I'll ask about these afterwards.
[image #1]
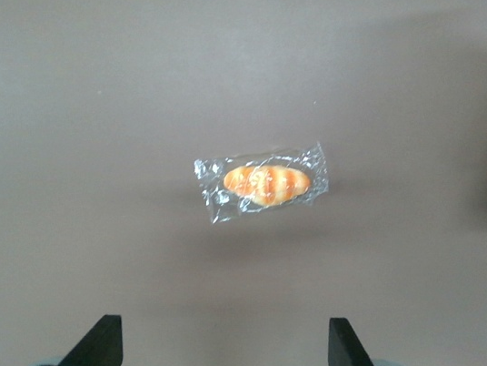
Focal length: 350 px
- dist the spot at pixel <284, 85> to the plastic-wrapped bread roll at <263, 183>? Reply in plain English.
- My estimate is 152 mm.
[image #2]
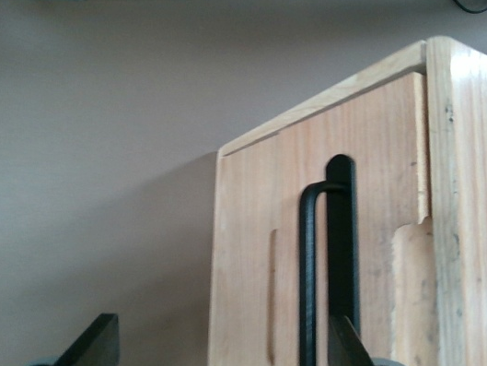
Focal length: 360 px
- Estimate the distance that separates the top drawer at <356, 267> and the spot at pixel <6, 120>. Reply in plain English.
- Roughly 376 mm.
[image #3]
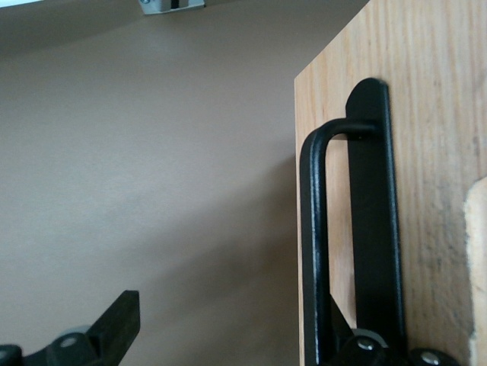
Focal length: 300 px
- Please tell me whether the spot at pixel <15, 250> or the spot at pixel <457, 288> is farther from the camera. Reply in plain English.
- That would be the spot at pixel <15, 250>.
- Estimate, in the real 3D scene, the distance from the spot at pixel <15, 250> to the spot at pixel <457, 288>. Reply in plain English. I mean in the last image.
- Roughly 378 mm in a straight line.
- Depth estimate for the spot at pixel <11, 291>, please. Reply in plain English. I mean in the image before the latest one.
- Maybe 362 mm.
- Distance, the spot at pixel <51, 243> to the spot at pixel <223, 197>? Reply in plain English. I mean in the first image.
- Around 305 mm, point to point.
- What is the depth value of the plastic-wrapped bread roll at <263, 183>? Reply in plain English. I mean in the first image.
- Close to 541 mm.
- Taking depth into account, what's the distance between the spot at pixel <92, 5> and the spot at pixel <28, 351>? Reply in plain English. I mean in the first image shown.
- Approximately 603 mm.
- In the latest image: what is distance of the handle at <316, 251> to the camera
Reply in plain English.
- About 112 mm from the camera.
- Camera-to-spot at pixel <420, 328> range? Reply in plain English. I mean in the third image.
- I'd estimate 109 mm.
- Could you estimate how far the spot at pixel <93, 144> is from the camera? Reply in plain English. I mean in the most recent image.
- I'd say 334 mm.
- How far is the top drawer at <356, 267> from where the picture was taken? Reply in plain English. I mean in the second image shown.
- It's roughly 218 mm from the lens.
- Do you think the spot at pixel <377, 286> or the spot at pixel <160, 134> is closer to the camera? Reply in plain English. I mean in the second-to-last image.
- The closer one is the spot at pixel <377, 286>.
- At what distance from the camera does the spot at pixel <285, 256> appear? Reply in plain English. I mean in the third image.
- About 381 mm from the camera.
